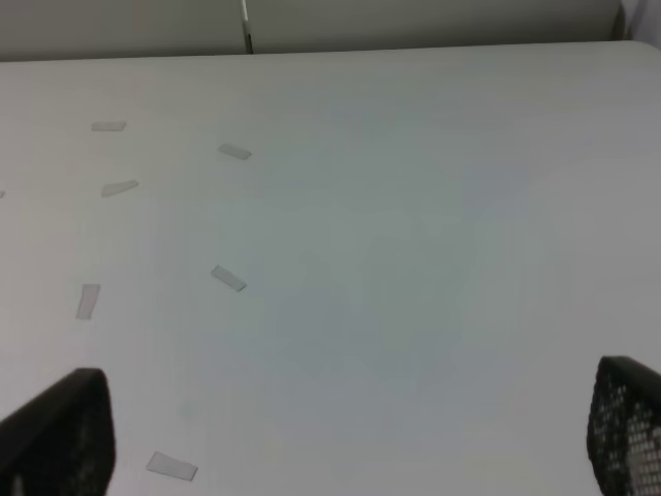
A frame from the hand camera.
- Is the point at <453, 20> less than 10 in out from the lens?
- no
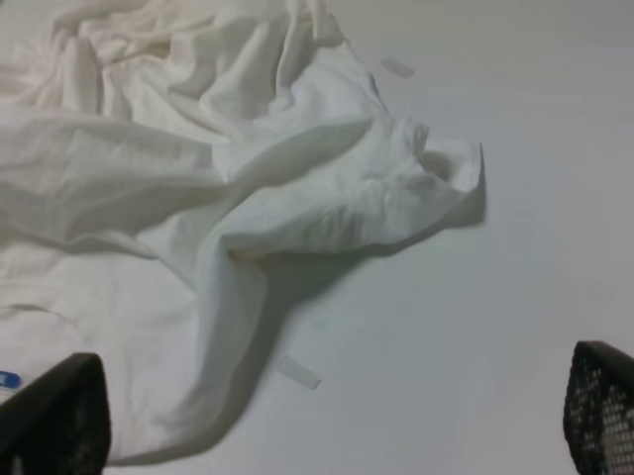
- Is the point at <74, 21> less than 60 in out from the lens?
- yes
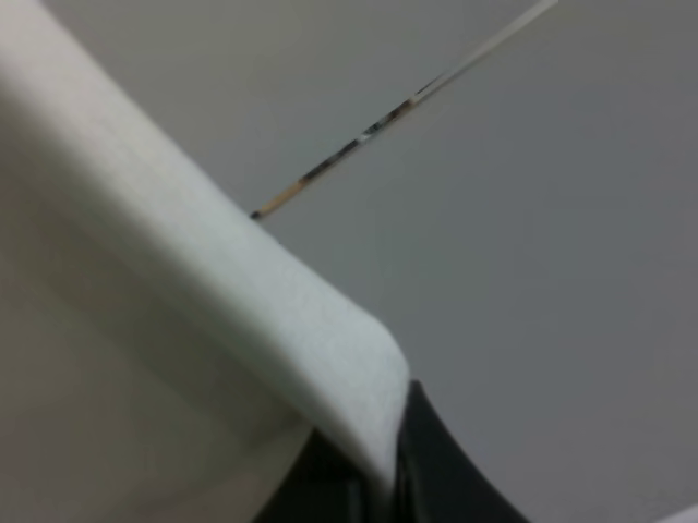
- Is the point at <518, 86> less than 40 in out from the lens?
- yes
